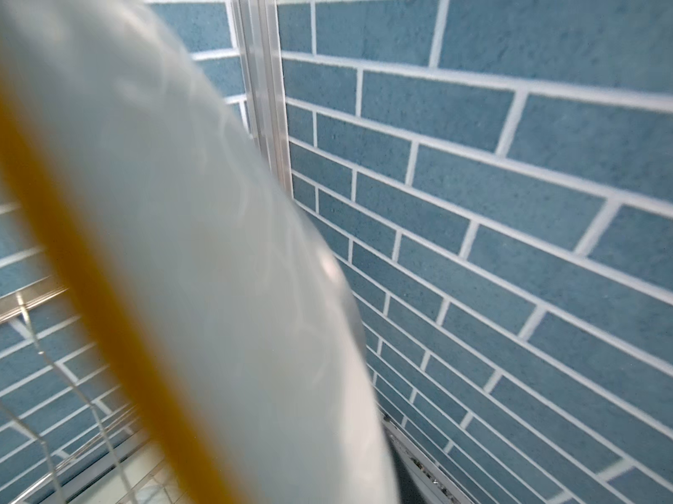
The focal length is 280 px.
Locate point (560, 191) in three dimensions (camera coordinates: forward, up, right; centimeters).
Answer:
(18.7, 3.5, 13.7)

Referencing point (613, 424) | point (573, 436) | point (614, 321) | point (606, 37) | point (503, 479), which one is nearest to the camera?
point (606, 37)

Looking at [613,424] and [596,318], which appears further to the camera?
[613,424]

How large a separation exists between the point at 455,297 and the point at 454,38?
0.19m

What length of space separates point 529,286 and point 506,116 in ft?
0.38

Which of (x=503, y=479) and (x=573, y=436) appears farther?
(x=503, y=479)

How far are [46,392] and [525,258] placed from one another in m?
0.48

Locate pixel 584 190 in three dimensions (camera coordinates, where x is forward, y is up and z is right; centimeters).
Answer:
(17.8, 3.3, 14.4)

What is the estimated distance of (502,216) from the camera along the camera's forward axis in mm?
217

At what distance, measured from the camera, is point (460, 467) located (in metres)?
0.39

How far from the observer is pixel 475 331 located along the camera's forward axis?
276mm

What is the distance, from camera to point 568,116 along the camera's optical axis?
0.17 metres

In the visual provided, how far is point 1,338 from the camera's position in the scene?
23.8 cm

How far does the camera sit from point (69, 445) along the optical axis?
1.065ft

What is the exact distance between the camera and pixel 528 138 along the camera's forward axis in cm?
18.7

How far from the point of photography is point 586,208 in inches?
7.10

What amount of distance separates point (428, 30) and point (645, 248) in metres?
0.18
